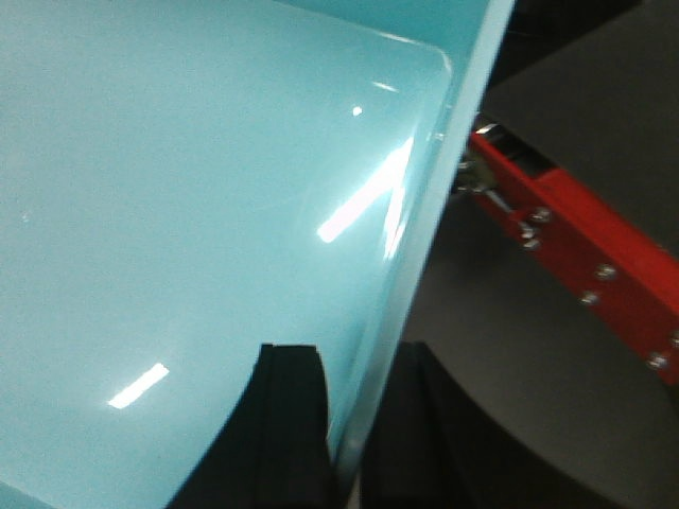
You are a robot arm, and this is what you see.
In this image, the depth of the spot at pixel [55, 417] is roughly 19.0 centimeters.
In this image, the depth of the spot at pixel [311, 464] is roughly 7.2 centimeters.
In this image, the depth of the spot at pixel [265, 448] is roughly 7.6 centimeters.
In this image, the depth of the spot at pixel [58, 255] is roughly 20.2 centimeters.
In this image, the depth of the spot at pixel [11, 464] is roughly 18.7 centimeters.
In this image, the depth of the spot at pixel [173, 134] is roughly 20.9 centimeters.
